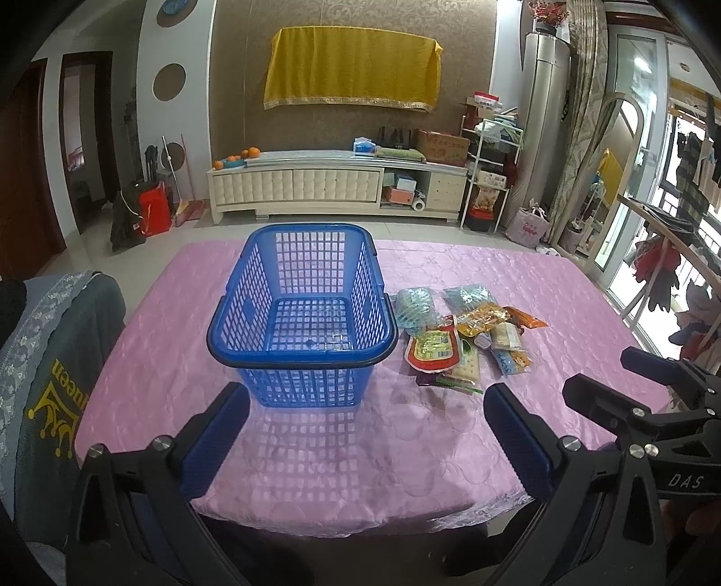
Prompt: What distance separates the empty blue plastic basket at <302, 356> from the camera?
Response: 0.198m

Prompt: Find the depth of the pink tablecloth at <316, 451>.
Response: 0.238m

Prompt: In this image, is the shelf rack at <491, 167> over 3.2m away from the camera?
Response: no

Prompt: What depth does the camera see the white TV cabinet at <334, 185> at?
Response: 1.524m

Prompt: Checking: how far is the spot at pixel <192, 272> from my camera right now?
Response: 0.441m

